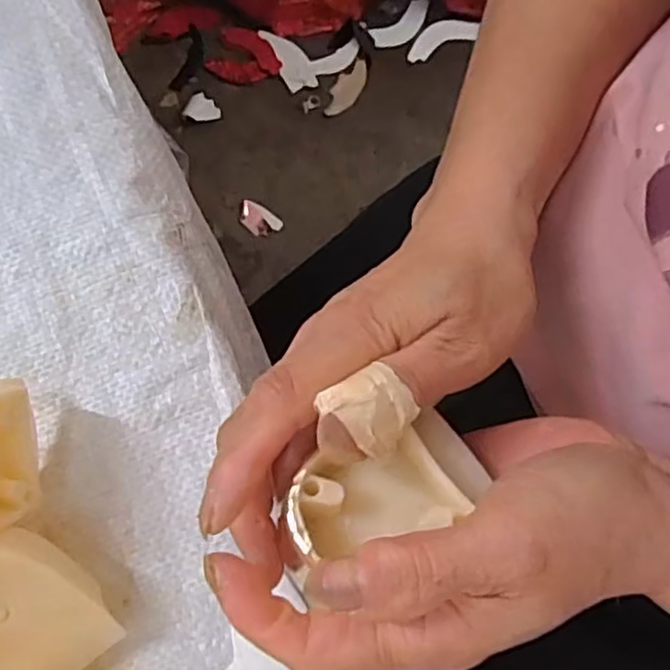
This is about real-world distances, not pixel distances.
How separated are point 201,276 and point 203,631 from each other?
14.3cm

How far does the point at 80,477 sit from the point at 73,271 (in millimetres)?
84

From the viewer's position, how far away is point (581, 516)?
0.586 feet

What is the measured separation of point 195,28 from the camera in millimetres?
1081

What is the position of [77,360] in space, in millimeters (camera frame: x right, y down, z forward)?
(-104, 11, 270)

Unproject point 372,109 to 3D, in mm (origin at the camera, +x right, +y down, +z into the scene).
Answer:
(55, -351, 1099)

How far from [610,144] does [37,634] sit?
10.61 inches

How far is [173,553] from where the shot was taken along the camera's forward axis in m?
0.26

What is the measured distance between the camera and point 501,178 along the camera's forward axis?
242 millimetres

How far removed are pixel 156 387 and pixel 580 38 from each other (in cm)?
20.3

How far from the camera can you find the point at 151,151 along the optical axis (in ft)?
0.99

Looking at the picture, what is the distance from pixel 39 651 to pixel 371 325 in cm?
15.9

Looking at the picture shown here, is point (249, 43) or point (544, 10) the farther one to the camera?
point (249, 43)

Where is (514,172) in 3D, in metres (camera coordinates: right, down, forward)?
(0.061, -0.055, 0.243)

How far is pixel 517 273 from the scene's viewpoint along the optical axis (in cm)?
22.5

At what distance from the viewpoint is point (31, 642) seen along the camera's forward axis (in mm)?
224

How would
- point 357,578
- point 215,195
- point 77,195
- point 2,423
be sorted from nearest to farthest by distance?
point 357,578 < point 2,423 < point 77,195 < point 215,195

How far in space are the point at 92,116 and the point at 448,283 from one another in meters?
0.18

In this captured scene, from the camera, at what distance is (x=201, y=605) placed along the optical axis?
25.3cm

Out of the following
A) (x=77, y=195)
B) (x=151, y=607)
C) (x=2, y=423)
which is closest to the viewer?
(x=2, y=423)

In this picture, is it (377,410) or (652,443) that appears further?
(652,443)

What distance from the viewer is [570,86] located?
0.25 meters
